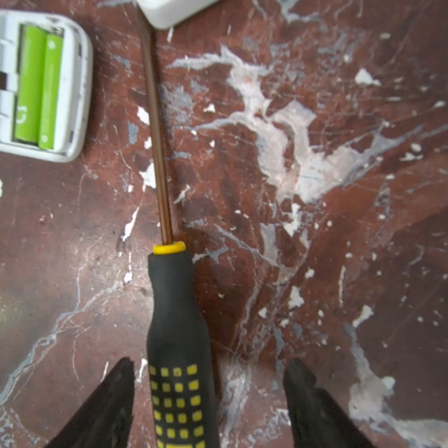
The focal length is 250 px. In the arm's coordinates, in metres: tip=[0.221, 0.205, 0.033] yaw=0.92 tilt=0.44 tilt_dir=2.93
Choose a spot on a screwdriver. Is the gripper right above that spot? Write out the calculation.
Screwdriver: pixel (179, 339)
Where the gripper would land: (205, 362)
Error right in the picture ~ -0.009 m
Error up in the picture ~ 0.009 m
Picture right, in the arm's axes = (cos(yaw), sin(yaw)) = (cos(0.92), sin(0.92)) = (0.606, 0.796)
Picture up, in the arm's axes = (-sin(yaw), cos(yaw)) = (-0.796, 0.606)
Move = error right * picture right + error up * picture up = -0.009 * (0.606, 0.796) + 0.009 * (-0.796, 0.606) = (-0.013, -0.002) m
Target = tip + move = (0.221, 0.205) + (-0.013, -0.002) = (0.208, 0.203) m
Distance to move = sqrt((-0.013)**2 + (-0.002)**2) = 0.013 m
Lined up (within 0.02 m)? 0.013 < 0.02, so yes
